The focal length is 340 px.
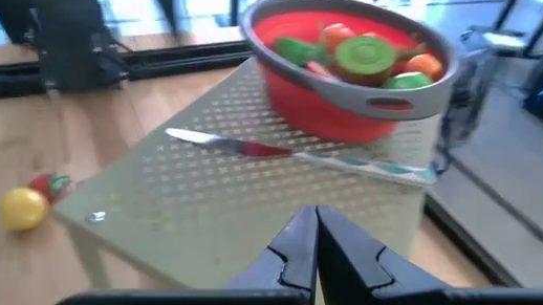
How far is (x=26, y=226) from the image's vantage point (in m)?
0.37

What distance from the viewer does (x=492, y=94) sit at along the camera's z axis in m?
2.56

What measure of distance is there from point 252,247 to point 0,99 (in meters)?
0.54

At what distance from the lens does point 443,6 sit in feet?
12.62

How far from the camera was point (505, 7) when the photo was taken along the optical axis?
323.0 centimetres

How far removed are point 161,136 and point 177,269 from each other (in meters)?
0.13

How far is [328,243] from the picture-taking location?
0.270 feet

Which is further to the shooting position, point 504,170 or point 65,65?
point 504,170

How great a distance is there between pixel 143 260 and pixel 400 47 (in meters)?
0.32

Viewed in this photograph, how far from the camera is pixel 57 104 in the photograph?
55.2 centimetres

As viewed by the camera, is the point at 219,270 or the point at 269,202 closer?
the point at 219,270

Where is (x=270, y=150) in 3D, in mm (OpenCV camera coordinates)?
(0, -2, 295)

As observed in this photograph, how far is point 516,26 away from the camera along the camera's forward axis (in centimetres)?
328.7

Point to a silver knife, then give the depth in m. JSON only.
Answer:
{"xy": [297, 152], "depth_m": 0.296}

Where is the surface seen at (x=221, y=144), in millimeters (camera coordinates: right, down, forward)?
(-42, -7, 295)

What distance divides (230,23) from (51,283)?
280.1 cm

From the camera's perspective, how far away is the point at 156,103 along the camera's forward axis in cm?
58.4

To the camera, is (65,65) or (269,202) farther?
(65,65)

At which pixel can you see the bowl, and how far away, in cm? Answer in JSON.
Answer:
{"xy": [353, 63], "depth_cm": 27.0}
